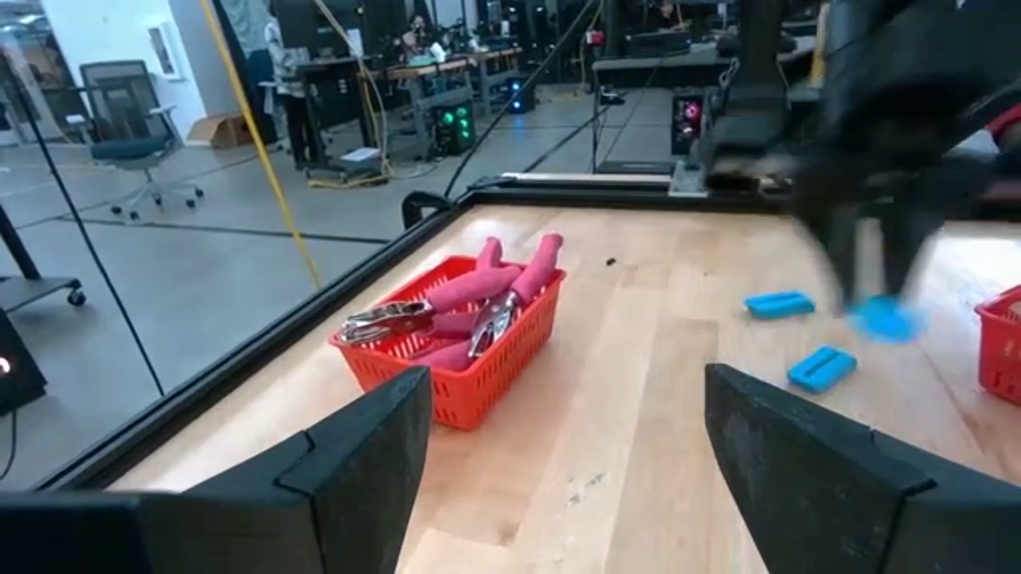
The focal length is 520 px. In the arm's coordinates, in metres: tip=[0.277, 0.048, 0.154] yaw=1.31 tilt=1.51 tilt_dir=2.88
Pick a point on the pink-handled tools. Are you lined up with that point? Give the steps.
Pink-handled tools: pixel (463, 300)
Spot straight below the gripper: below the picture
Offset right in the picture ≈ -0.053 m
Offset up in the picture ≈ 0.236 m
Picture right, in the arm's axes = (cos(yaw), sin(yaw)) = (cos(1.31), sin(1.31)) = (0.258, 0.966)
Picture up, in the arm's axes = (-sin(yaw), cos(yaw)) = (-0.966, 0.258)
Move = offset right × picture right + offset up × picture up = -0.053 × (0.258, 0.966) + 0.236 × (-0.966, 0.258) = (-0.242, 0.010) m
Target = tip + move = (0.277, 0.048) + (-0.242, 0.010) = (0.035, 0.058) m
Length of the move = √((-0.242)² + 0.010²) = 0.242 m
Lined up (within 0.02 m)? 0.242 ≥ 0.02, so no
